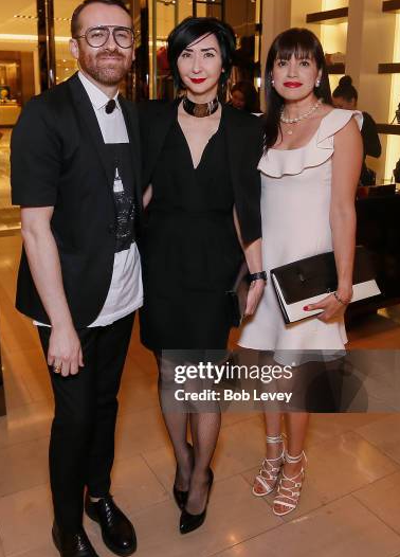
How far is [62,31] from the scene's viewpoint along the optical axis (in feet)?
21.3

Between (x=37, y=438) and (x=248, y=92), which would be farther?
(x=248, y=92)

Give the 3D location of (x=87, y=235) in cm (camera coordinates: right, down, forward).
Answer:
(-30, -11, 153)

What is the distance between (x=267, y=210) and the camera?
1857 mm

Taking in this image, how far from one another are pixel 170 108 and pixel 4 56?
88.5 feet

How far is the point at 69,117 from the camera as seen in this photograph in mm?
1446

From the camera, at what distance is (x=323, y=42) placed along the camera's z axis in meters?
6.54

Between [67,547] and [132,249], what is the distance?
0.92m

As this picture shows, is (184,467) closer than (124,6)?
No

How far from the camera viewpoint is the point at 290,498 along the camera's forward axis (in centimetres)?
207

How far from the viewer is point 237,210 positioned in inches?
68.4

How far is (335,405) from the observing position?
110 inches

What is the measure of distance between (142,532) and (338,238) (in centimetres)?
118

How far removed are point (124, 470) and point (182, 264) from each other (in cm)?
102

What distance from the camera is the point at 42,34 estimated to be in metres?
6.32

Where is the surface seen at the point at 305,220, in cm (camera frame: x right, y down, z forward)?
(33, -18, 183)

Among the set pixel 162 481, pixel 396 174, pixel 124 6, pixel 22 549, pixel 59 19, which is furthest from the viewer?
pixel 59 19

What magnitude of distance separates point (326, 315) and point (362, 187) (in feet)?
6.59

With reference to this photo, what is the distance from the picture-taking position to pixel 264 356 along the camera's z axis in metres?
2.08

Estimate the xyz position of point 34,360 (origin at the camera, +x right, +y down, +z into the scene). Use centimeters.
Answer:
(-94, 46, 329)

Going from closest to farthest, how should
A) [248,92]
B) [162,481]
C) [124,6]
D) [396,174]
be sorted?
[124,6] < [162,481] < [248,92] < [396,174]

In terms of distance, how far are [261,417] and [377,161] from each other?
410 centimetres

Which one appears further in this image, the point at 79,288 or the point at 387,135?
the point at 387,135
